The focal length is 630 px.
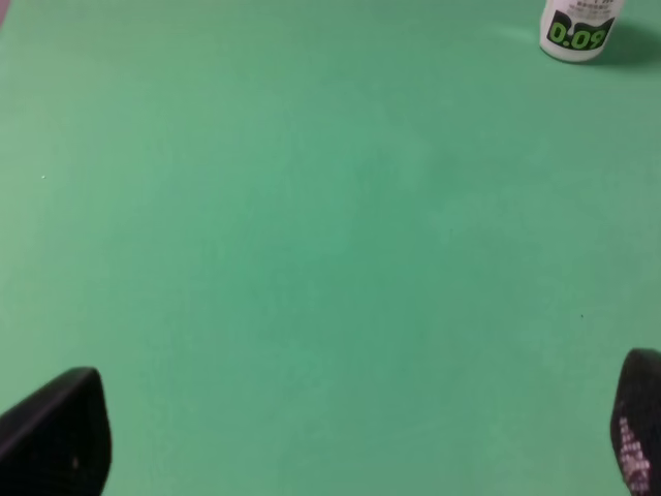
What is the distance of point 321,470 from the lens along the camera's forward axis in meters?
0.27

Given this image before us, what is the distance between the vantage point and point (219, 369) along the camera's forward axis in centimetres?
30.2

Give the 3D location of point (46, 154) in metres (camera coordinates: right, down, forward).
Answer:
(-0.181, -0.057, 0.406)

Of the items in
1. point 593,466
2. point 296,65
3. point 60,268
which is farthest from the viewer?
point 296,65

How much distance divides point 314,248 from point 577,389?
0.490 ft

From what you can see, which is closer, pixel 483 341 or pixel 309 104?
pixel 483 341

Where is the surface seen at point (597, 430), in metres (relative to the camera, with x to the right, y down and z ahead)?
(0.117, 0.081, 0.277)

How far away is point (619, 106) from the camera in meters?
0.42

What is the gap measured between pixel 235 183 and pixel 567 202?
0.641 feet

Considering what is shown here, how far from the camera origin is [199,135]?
1.356ft

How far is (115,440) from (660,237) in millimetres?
297

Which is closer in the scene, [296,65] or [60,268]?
[60,268]

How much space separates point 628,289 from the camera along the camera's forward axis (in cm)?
32.4

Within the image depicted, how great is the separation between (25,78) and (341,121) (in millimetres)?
235

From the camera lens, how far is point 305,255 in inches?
13.59

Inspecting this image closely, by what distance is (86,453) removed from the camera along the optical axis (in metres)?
0.10

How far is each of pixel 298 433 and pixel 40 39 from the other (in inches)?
15.10

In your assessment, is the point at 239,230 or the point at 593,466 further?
the point at 239,230

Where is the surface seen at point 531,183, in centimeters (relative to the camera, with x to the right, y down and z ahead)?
(12.0, -3.6, 37.5)

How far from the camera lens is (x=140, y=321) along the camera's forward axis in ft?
1.05

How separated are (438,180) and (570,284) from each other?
99 millimetres

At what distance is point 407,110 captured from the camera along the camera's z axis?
42.3cm

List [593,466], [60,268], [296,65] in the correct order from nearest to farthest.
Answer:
1. [593,466]
2. [60,268]
3. [296,65]
